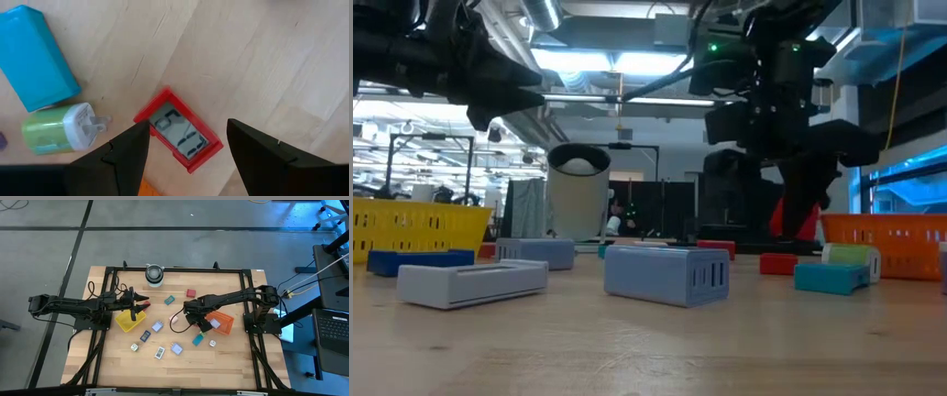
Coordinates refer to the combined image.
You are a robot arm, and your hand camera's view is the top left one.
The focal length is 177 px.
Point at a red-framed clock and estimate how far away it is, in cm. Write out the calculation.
Location: (179, 135)
Edges: (149, 102), (208, 159)
Span in pixels = sqrt((208 - 149)^2 + (159 - 102)^2) = 82 px
True span ≈ 6.4 cm
Distance = focal length * true span / span in pixels = 177 * 6.4 / 82 = 13.8 cm
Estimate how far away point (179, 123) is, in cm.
13.6
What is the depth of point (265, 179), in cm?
6.9
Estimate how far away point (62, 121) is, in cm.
11.1
